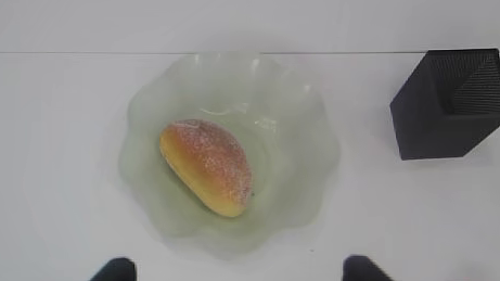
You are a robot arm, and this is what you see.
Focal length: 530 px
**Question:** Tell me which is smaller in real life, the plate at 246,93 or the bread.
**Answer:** the bread

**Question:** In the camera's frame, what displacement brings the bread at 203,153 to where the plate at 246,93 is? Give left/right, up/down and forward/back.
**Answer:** right by 4.4 centimetres, then up by 6.6 centimetres, then forward by 7.8 centimetres

